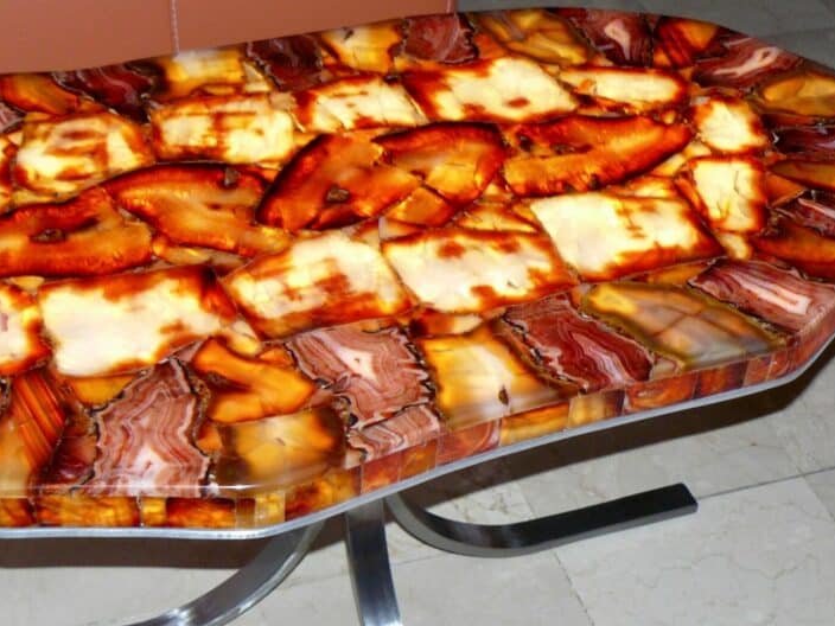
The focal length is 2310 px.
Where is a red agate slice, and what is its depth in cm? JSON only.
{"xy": [50, 243], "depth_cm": 192.6}
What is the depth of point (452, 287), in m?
1.91
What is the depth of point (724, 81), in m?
2.16
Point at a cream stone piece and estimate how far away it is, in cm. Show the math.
Position in the image: (619, 230)
Endpoints: (541, 223), (716, 246)
Size in the image = sqrt((716 - 541)^2 + (246 - 223)^2) = 177 px
Real size: about 15.1 cm
Depth = focal length * real size / size in the image = 2310 * 15.1 / 177 = 197.1 cm
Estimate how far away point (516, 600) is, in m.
2.28
